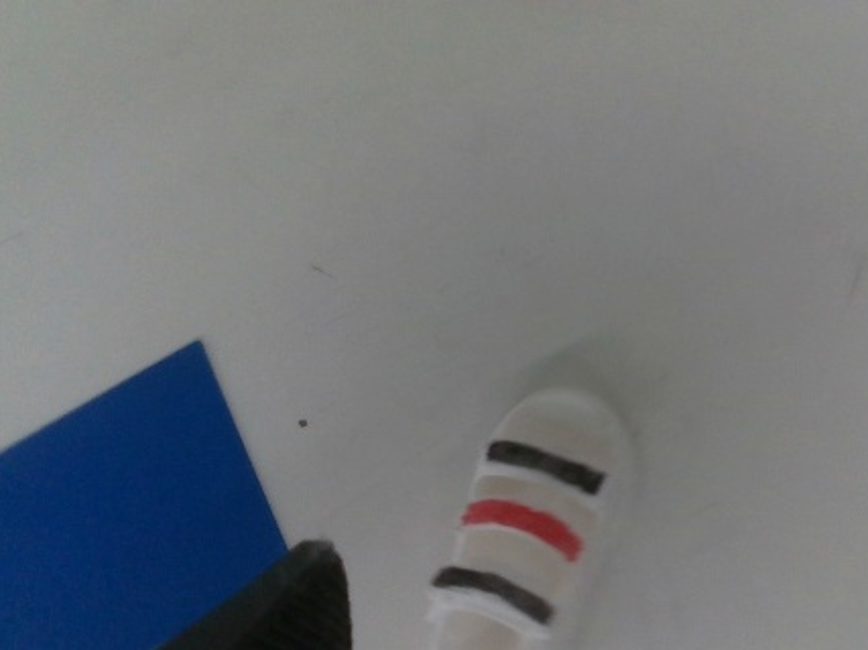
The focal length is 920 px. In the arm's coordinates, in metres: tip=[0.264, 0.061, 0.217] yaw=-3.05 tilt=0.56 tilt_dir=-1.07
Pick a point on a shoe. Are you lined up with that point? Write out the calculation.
Shoe: at (517, 547)
Going straight down, the gripper lands at: (735, 549)
Error right in the picture ≈ -0.062 m
Error up in the picture ≈ 0.001 m
Picture right, in the arm's axes = (cos(yaw), sin(yaw)) = (cos(-3.05), sin(-3.05)) = (-0.996, -0.091)
Picture up, in the arm's axes = (-sin(yaw), cos(yaw)) = (0.091, -0.996)
Move = error right × picture right + error up × picture up = -0.062 × (-0.996, -0.091) + 0.001 × (0.091, -0.996) = (0.062, 0.005) m
New position = tip + move = (0.264, 0.061) + (0.062, 0.005) = (0.326, 0.066) m
Distance to move = √(0.062² + 0.005²) = 0.062 m
Lined up (within 0.02 m)? 0.062 ≥ 0.02, so no
